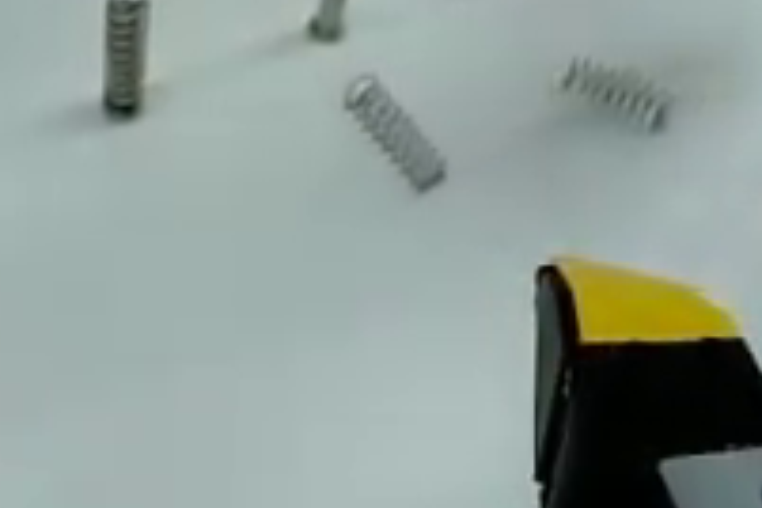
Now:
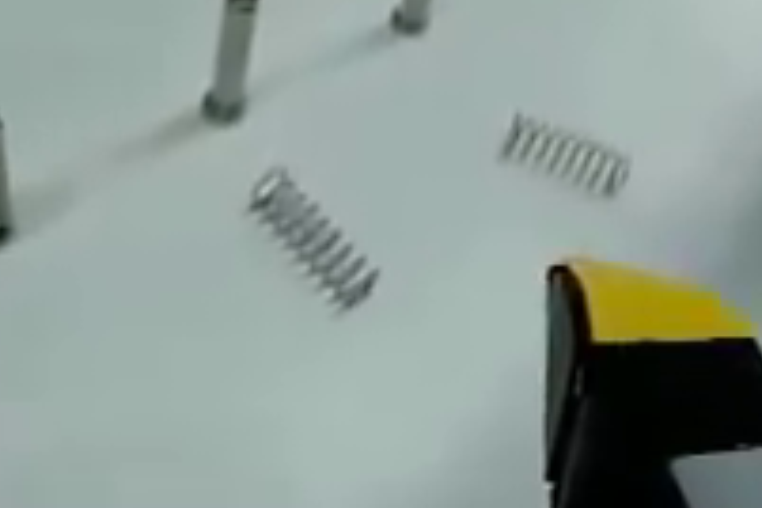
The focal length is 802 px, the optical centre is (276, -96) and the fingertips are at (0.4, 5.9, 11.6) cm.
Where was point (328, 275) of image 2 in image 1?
[406, 164]
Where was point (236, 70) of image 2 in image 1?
out of view
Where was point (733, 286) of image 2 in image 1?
[742, 254]
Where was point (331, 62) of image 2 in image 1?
[420, 6]
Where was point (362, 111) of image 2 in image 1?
[444, 44]
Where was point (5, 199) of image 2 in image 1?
[140, 79]
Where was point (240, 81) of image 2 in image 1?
[341, 9]
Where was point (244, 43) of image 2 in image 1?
out of view
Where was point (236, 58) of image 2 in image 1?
out of view
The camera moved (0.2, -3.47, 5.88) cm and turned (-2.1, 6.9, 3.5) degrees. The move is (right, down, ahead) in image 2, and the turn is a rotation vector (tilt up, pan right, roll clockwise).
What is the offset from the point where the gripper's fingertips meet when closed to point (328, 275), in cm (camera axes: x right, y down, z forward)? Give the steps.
In image 1: (406, 164)
Lens distortion: too large to triangulate
Depth by eye ≈ 24.3 cm
Right of the camera ≈ 1.7 cm
Down from the camera ≈ 12.2 cm
From the fingertips = (right, down, depth) - fingertips = (1.7, 12.2, 24.3) - (0.4, 5.9, 11.6) = (1.3, 6.3, 12.7) cm
Is that point where the fingertips would close? no
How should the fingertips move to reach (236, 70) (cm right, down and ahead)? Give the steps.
In image 1: out of view, so can't triangulate
Depth by eye ≈ 28.0 cm
Right of the camera = (x - centre x) * depth / focal length = (236 - 276) * 28.0 / 802 = -1.4 cm
Down from the camera = (y - centre y) * depth / focal length = (70 - (-96)) * 28.0 / 802 = 5.8 cm
From the fingertips = (right, down, depth) - fingertips = (-1.4, 5.8, 28.0) - (0.4, 5.9, 11.6) = (-1.8, -0.1, 16.4) cm
Is that point where the fingertips would close? no
